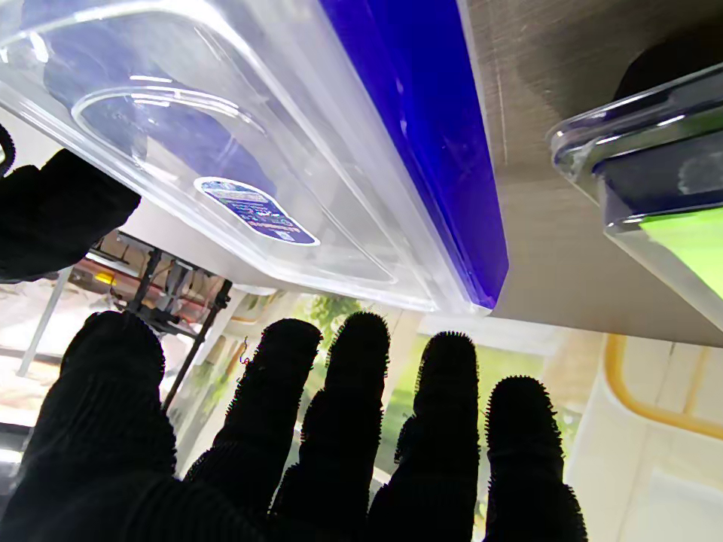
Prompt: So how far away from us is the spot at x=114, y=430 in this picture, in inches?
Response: around 2.4 in

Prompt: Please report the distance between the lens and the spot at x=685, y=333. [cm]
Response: around 35.1 cm

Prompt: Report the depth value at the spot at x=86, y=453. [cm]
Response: around 5.7 cm

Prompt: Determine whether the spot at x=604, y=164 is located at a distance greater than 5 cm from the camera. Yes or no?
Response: yes

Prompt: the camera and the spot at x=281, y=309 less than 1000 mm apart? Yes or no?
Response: yes

